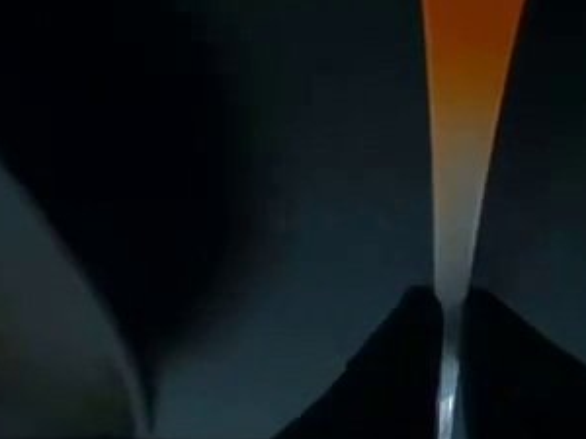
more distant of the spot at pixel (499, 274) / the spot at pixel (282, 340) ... spot at pixel (282, 340)
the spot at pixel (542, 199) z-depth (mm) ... 114
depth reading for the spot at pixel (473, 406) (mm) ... 86
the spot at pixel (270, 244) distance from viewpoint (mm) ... 148
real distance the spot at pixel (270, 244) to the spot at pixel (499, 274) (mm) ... 52
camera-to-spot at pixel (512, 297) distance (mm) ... 131
